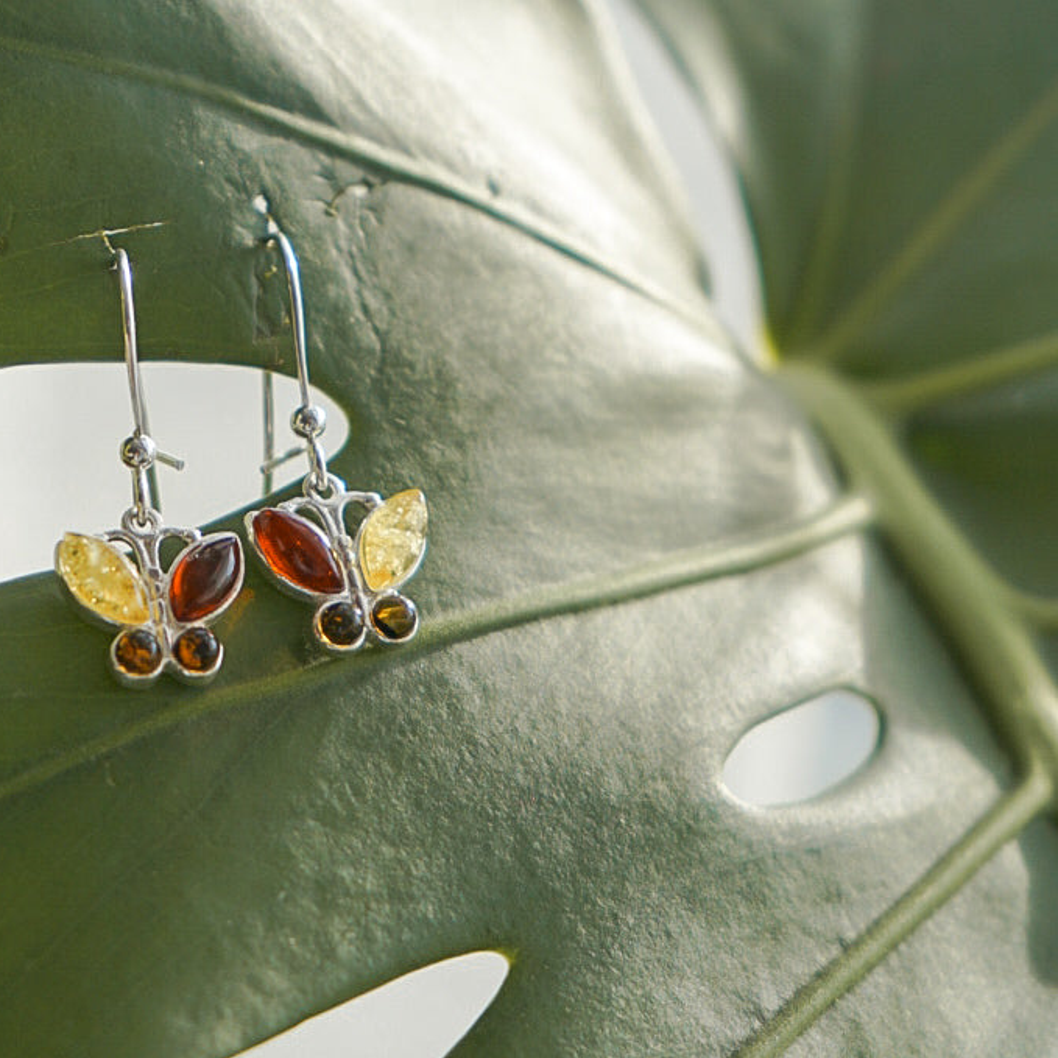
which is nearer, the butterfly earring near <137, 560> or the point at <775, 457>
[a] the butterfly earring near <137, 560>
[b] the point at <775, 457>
[a]
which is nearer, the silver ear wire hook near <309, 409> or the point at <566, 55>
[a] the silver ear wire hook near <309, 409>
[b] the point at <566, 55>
[a]
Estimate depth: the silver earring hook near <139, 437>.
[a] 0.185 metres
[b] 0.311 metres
[a]
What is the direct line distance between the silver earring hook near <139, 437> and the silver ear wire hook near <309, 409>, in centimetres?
1.3 centimetres
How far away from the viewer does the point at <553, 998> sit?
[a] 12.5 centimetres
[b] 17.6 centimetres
[b]
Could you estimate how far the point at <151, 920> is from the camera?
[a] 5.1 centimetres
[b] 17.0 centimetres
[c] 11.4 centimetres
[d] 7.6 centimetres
[b]
